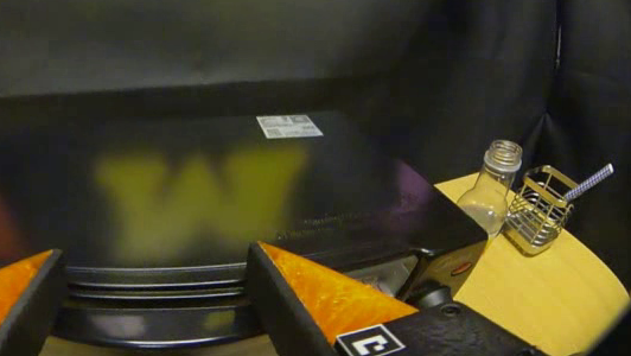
The depth of the spot at (x=88, y=198) is eighteen centimetres.
The depth of the spot at (x=393, y=253) is eighteen centimetres.
The depth of the spot at (x=29, y=287) is nine centimetres.
The depth of the spot at (x=433, y=71) is sixty-two centimetres.
The depth of the spot at (x=389, y=164) is twenty-five centimetres.
The depth of the spot at (x=160, y=44) is forty centimetres.
